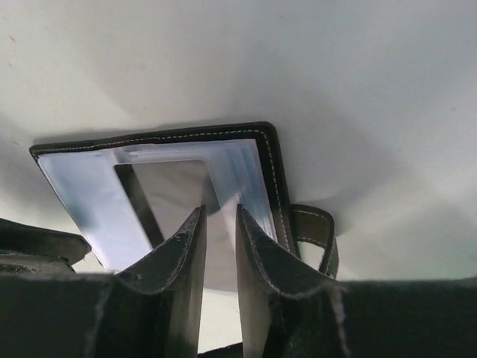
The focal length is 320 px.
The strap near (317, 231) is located 4 centimeters from the end effector's fingertips.
